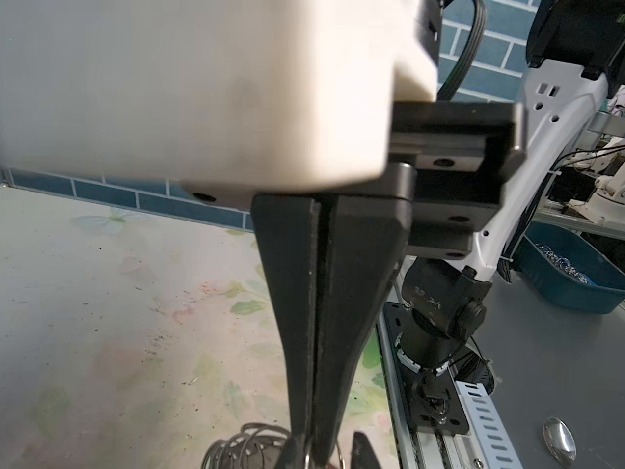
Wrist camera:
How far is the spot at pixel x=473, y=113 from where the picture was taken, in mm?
87 mm
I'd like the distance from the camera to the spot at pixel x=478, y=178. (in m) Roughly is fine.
0.10 m
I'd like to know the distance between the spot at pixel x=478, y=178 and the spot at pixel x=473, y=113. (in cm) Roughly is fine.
2 cm
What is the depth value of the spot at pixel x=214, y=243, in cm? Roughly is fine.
57 cm
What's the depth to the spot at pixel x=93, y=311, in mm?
403 mm
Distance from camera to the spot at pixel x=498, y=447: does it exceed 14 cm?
yes
